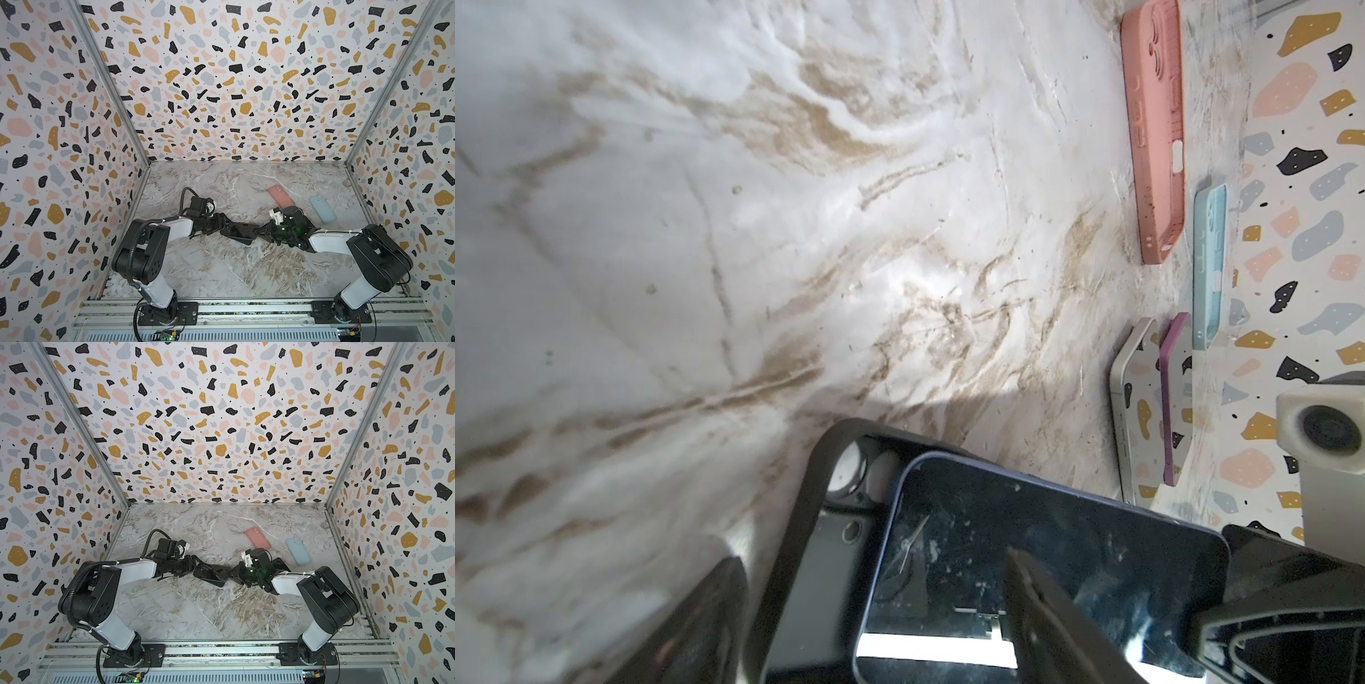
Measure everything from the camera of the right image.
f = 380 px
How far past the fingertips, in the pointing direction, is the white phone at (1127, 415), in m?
Around 0.144 metres forward.
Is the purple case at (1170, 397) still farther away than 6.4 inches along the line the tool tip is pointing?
Yep.
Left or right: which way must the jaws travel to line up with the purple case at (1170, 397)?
That's right.
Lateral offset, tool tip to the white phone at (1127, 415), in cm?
It's 16.7 centimetres right.
